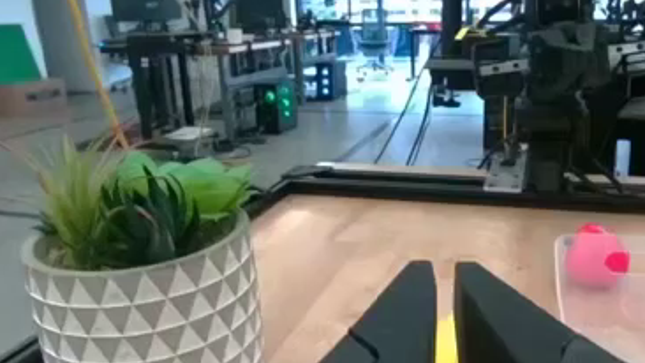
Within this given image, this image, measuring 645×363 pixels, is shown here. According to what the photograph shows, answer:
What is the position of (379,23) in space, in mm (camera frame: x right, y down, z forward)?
(539, -1446, 5236)

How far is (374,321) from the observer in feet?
0.258

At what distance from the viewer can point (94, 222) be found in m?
0.322

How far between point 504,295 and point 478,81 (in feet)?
1.636

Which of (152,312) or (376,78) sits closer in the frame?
(152,312)

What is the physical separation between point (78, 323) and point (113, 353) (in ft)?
0.079

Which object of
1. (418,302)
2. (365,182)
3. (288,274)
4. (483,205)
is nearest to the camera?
(418,302)

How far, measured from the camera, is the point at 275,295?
21.13 inches

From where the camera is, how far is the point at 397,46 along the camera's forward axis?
5.290 metres

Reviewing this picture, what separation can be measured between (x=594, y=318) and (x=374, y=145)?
12.397 feet

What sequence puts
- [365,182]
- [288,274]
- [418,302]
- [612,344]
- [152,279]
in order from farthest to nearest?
1. [365,182]
2. [288,274]
3. [612,344]
4. [152,279]
5. [418,302]

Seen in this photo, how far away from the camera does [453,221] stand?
2.272ft

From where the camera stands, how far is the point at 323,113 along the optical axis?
5.326 m

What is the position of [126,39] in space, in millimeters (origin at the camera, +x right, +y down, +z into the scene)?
(-1355, -993, 4212)

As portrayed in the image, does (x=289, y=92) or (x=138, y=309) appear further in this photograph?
(x=289, y=92)

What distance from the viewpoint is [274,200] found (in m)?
0.796

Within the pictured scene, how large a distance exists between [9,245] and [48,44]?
367.5 cm

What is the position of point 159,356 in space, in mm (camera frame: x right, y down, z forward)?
(-87, 96, 321)

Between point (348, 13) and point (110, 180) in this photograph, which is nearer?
point (110, 180)

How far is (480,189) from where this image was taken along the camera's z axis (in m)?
0.750

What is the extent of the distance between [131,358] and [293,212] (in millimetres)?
449

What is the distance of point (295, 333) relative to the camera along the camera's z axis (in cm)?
46.9

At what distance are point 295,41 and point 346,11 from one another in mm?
575
